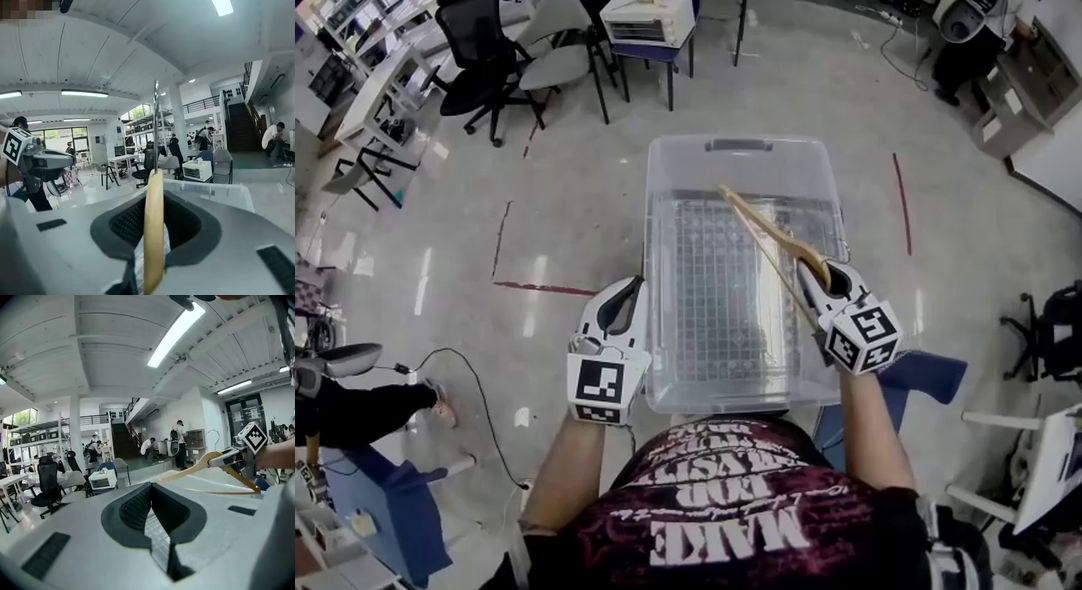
**Question:** Estimate the distance from the camera to the container at (224,189). (Unit: cm)
**Answer:** Seen from the camera, the container at (224,189) lies at a depth of 32 cm.

**Question:** Which one is less deep in the scene, point (118,84) or point (122,174)?
**Answer:** The nearer to the camera, of point (118,84) and point (122,174), is point (118,84).

**Question:** Estimate depth: point (65,159). (Unit: cm)
**Answer:** Point (65,159) sits 22 cm from the camera.

**Question:** Estimate how far from the lens point (169,70) is. (Unit: cm)
**Answer:** The camera sees point (169,70) at a depth of 205 cm.

**Question:** What's the z-distance of point (72,180) from the camera in cm?
**Answer:** The camera is separated from point (72,180) by 274 cm.

**Question:** what depth is point (160,145) at
(Unit: cm)
**Answer:** The distance between the lens and point (160,145) is 244 cm.

**Question:** Distance between point (169,70) and the container at (224,189) please
(Unit: cm)
**Answer:** The distance from point (169,70) to the container at (224,189) is 274 cm.

